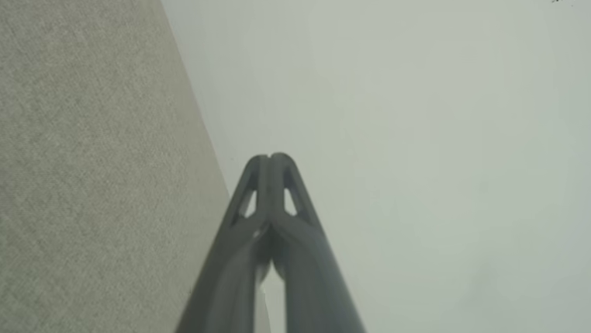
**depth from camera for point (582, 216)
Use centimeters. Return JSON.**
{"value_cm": 76.5}

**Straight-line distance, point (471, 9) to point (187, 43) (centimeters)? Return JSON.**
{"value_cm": 42.9}

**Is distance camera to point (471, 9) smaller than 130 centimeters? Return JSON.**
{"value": true}

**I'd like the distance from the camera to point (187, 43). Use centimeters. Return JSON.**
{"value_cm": 58.4}

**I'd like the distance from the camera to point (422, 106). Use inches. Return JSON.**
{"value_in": 24.9}

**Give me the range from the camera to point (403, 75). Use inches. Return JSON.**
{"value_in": 23.6}

